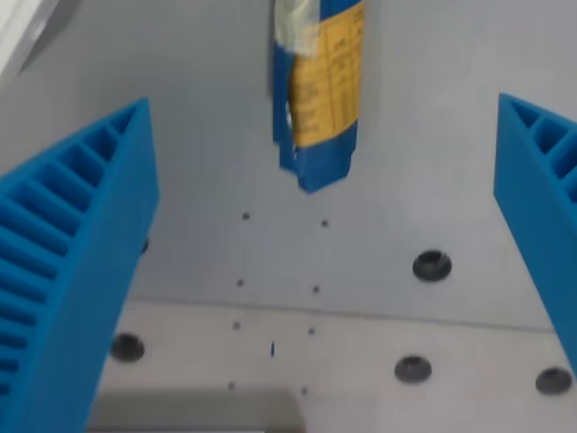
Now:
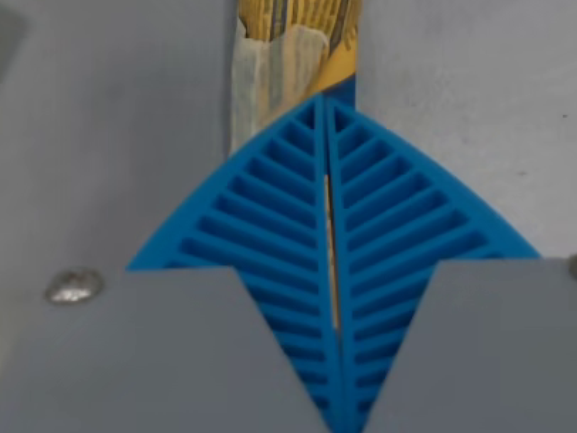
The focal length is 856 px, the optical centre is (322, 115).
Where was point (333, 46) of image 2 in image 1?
out of view
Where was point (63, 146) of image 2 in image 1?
out of view
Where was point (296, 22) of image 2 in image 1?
out of view
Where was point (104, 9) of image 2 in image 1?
out of view
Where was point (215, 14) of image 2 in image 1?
out of view
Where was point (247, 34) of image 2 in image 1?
out of view
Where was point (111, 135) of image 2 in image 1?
out of view
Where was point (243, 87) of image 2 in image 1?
out of view
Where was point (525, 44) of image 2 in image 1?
out of view
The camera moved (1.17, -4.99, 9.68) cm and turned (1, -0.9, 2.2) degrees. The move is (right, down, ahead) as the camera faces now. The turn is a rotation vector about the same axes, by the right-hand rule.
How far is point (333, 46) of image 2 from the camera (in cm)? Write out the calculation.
Match in image 1: out of view, so can't triangulate
Depth by eye ≈ 21.0 cm
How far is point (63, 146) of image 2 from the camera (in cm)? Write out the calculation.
Match in image 1: out of view, so can't triangulate
Depth by eye ≈ 24.8 cm
